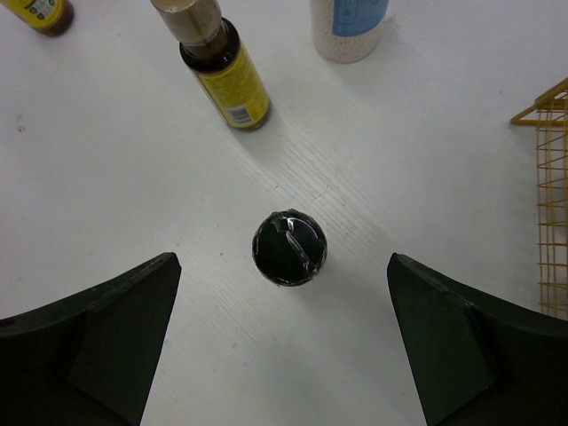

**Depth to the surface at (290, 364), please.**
approx. 28.4cm

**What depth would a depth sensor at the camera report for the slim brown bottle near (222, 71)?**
approx. 20.9cm

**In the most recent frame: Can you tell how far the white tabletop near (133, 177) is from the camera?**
approx. 31.4cm

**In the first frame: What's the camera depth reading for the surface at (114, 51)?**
approx. 32.8cm

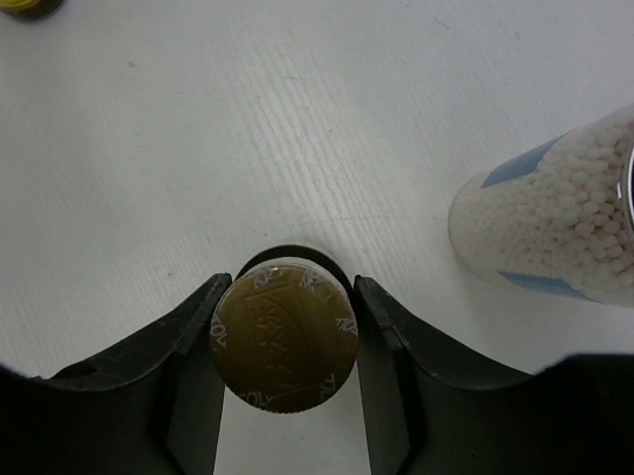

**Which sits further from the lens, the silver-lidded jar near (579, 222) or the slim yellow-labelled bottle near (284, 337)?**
the silver-lidded jar

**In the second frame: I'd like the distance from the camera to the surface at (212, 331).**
approx. 9.4cm

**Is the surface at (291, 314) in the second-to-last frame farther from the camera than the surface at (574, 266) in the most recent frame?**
yes

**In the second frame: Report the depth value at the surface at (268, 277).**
approx. 9.1cm

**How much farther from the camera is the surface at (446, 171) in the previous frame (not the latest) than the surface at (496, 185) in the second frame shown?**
10.2cm

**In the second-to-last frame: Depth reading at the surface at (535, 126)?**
approx. 28.1cm

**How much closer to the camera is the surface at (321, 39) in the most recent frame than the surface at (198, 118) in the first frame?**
7.2cm

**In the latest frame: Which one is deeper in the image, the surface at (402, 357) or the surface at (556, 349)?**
the surface at (556, 349)

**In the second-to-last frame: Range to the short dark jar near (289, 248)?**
approx. 18.5cm

